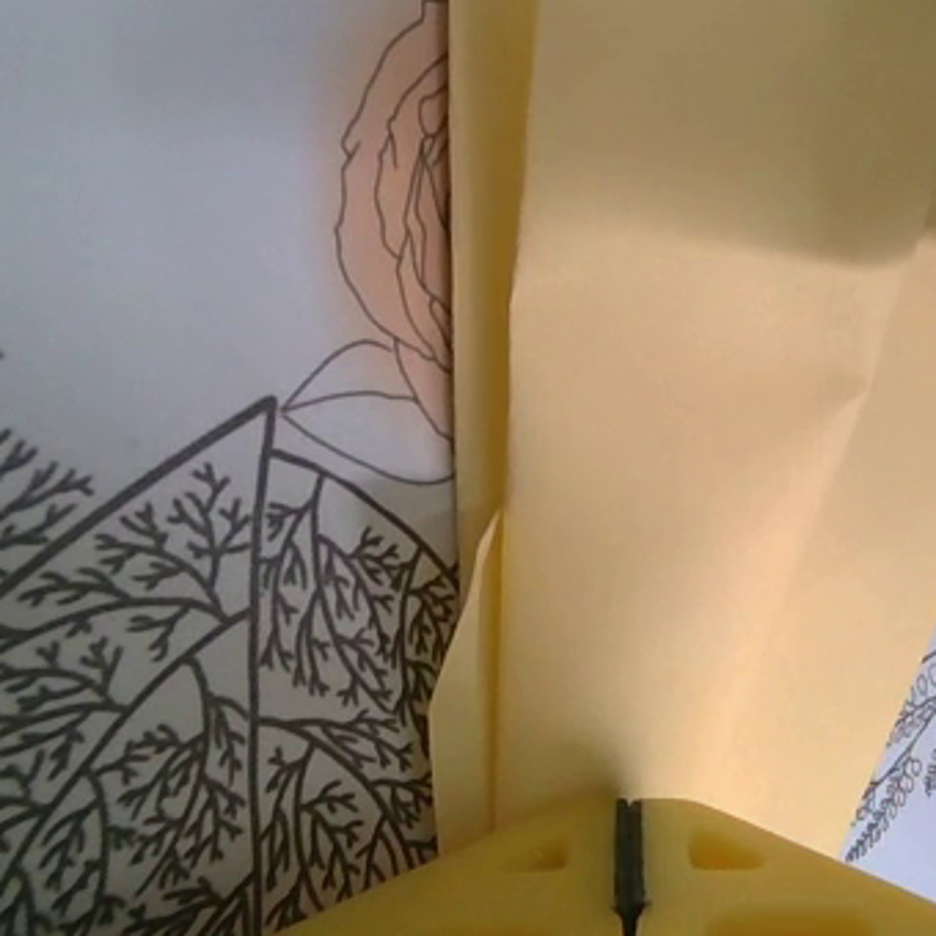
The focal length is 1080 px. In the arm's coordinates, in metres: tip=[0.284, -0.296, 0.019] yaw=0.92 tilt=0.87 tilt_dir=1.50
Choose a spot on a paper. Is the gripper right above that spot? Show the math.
Paper: at (708, 430)
Going straight down, the gripper lands at: (585, 835)
Error right in the image ~ 0.010 m
Error up in the image ~ 0.036 m
Image right, in the arm's axes = (cos(yaw), sin(yaw)) = (cos(0.92), sin(0.92)) = (0.606, 0.796)
Image up, in the arm's axes = (-sin(yaw), cos(yaw)) = (-0.796, 0.606)
Move = error right * image right + error up * image up = 0.010 * (0.606, 0.796) + 0.036 * (-0.796, 0.606) = (-0.023, 0.030) m
Goal = tip + move = (0.284, -0.296) + (-0.023, 0.030) = (0.261, -0.266) m
Distance to move = sqrt((-0.023)**2 + 0.030**2) = 0.038 m
Lined up (within 0.02 m)? 0.038 >= 0.02, so no
